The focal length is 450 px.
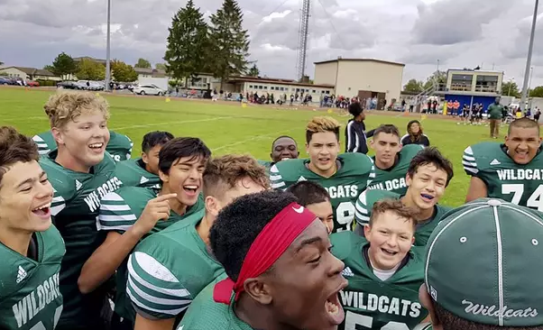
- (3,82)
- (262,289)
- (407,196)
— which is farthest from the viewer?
(3,82)

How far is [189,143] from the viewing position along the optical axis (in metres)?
2.94

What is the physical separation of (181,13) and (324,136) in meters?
63.0

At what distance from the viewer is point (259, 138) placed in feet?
52.9

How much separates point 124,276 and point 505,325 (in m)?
2.18

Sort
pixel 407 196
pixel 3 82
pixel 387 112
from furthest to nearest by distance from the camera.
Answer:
pixel 3 82, pixel 387 112, pixel 407 196

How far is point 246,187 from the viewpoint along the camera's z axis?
227cm

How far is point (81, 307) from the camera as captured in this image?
2.87m

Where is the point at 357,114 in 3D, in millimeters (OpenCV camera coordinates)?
(1690, -982, 8766)

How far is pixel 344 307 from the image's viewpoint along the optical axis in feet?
8.73

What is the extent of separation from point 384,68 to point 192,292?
59.0m

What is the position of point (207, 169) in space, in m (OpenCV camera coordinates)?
(-0.34, 0.02, 2.43)

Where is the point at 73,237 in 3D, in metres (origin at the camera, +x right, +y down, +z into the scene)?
(-1.32, 0.49, 2.99)

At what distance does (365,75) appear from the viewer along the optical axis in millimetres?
57609

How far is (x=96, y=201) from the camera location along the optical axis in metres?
3.15

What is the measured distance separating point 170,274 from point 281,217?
2.81 feet

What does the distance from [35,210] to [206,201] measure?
860mm

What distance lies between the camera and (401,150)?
17.8 ft

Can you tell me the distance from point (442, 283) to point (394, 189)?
3.97 meters

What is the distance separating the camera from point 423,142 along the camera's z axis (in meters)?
7.82

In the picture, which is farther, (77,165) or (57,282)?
(77,165)

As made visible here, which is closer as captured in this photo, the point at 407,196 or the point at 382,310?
the point at 382,310

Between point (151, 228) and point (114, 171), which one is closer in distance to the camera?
point (151, 228)
